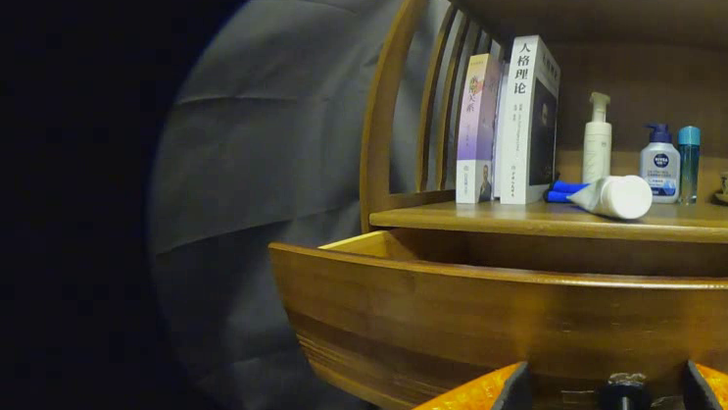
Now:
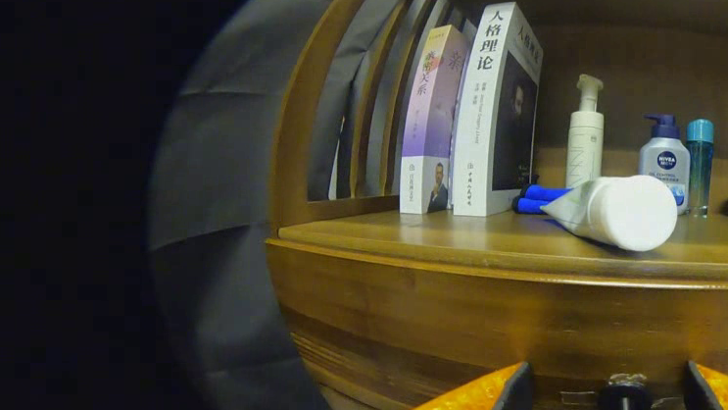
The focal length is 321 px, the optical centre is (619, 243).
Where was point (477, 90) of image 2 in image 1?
[515, 110]
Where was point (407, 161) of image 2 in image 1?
[461, 163]
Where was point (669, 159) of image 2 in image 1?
[663, 159]
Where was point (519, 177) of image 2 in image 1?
[546, 174]
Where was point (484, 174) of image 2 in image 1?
[523, 173]
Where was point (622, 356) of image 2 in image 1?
moved
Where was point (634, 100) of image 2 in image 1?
[638, 106]
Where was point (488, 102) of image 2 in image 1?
[524, 119]
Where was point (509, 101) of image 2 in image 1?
[538, 116]
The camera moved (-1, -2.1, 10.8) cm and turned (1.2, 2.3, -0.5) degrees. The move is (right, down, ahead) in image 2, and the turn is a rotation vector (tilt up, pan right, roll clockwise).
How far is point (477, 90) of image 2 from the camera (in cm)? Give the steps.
In image 1: (515, 110)
Lens distortion: too large to triangulate
Estimated depth ≈ 24.7 cm
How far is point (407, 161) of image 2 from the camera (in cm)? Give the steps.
In image 1: (461, 163)
Lens distortion: too large to triangulate
Estimated depth ≈ 25.4 cm
